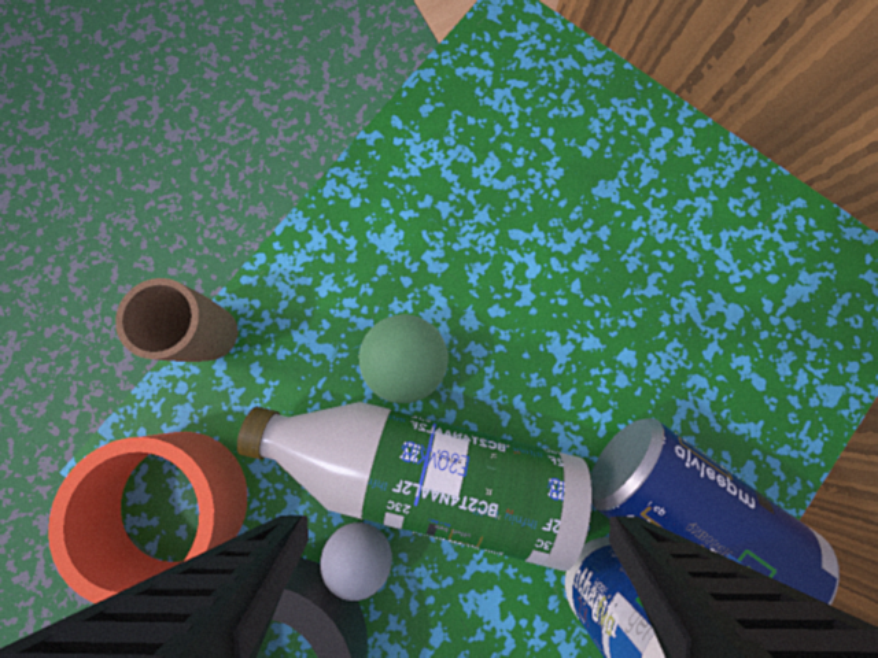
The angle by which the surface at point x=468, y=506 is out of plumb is 81 degrees.
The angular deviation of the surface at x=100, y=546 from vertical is 0 degrees.
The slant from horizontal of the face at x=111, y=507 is 90 degrees.
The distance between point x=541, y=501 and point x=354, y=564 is 11.3 centimetres.
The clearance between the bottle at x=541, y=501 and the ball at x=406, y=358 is 0.5 centimetres.
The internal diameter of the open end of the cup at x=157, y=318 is 3.9 centimetres.
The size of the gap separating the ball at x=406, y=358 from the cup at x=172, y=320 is 8.9 centimetres.
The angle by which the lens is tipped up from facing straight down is 9 degrees.
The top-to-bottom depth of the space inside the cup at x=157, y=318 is 6.1 centimetres.
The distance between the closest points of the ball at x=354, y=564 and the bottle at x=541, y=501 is 0.8 centimetres.
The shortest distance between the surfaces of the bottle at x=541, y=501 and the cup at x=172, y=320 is 4.6 centimetres.
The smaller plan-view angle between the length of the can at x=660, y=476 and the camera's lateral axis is 36 degrees.
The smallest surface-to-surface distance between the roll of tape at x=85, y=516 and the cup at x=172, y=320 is 4.5 centimetres.
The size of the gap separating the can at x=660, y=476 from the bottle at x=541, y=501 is 1.2 centimetres.
